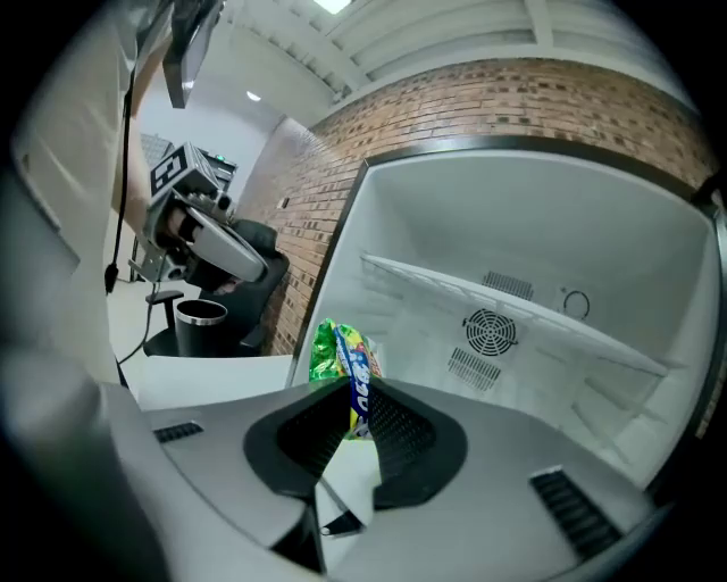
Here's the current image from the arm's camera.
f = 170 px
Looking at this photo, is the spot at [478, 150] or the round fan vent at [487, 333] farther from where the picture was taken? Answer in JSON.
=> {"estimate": "round fan vent at [487, 333]"}
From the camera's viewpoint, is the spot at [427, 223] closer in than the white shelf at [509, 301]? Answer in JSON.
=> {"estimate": false}
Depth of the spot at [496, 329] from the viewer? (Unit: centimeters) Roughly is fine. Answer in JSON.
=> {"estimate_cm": 24}
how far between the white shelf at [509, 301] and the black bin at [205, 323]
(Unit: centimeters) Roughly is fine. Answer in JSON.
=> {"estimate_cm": 84}
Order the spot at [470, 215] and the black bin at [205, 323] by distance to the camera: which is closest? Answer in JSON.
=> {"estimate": "spot at [470, 215]"}
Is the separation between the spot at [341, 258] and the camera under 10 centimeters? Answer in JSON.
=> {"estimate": false}
